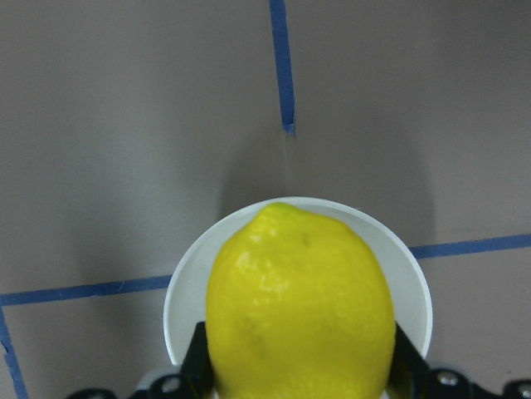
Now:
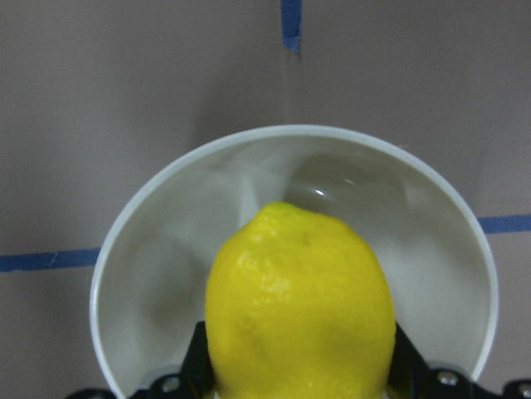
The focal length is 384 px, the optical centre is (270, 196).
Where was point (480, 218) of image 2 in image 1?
[437, 245]
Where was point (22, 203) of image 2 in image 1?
[100, 246]
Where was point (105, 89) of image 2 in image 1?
[159, 164]
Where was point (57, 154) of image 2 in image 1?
[125, 210]
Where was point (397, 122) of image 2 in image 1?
[367, 178]
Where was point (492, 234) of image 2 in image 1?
[447, 256]
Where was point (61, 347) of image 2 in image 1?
[126, 353]
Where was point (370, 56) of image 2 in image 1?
[345, 133]
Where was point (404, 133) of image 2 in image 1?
[374, 186]
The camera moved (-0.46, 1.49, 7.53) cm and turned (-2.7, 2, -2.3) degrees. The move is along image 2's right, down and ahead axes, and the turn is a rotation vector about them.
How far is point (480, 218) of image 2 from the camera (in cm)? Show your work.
In image 1: (437, 245)
Lens distortion: small
Without the rotation = (437, 245) rotated by (2.7, -2, 2.3) degrees = (419, 232)
Parallax in x = 419 − 480 = -61 px
Pixels from centre = 419 − 270 = 149 px
Depth = (focal length × move right − pixels from centre × move ahead) / parallax = (384 × (-0.46) − 149 × 7.53) / (-61) = (-176.64 − 1121.97) / (-61) = -1298.61 / (-61) = 21.3 cm
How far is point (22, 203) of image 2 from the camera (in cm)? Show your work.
In image 1: (100, 246)
Lens distortion: small
Without the rotation = (100, 246) rotated by (2.7, -2, 2.3) degrees = (83, 221)
Parallax in x = 83 − 22 = 61 px
Pixels from centre = 83 − 270 = -187 px
Depth = (focal length × move right − pixels from centre × move ahead) / parallax = (384 × (-0.46) − (-187) × 7.53) / 61 = (-176.64 − (-1408.11)) / 61 = 1231.47 / 61 = 20.2 cm
